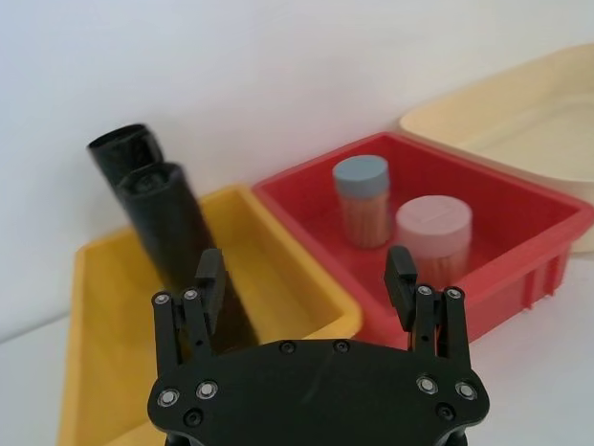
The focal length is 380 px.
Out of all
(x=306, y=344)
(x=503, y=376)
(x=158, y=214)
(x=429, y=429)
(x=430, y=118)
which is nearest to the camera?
(x=429, y=429)

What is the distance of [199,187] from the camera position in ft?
1.336

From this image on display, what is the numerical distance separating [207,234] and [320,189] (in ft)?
0.728

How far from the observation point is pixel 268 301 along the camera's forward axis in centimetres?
35.9

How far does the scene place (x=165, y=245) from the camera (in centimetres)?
23.3

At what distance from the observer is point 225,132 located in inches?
15.12

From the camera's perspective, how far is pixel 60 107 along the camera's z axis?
12.51 inches

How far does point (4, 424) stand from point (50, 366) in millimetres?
58

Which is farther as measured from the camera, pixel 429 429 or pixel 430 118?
pixel 430 118

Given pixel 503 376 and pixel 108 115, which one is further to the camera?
pixel 108 115

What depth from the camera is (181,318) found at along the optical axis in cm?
14.7

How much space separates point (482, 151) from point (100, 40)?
483 millimetres

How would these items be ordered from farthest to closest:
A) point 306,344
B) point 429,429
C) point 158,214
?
point 158,214
point 306,344
point 429,429

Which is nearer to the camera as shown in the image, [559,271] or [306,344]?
[306,344]

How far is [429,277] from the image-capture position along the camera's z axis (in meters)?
0.287

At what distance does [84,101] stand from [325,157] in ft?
0.818

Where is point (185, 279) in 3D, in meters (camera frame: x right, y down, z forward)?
(-0.075, 0.038, 0.249)

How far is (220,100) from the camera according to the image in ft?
1.206

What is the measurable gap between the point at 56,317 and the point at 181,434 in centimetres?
40.1

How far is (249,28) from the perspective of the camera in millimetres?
355

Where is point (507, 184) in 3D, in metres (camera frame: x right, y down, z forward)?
(0.179, -0.033, 0.320)

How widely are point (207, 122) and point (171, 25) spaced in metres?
0.088

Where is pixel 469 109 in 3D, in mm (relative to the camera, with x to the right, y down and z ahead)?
(235, -155, 515)
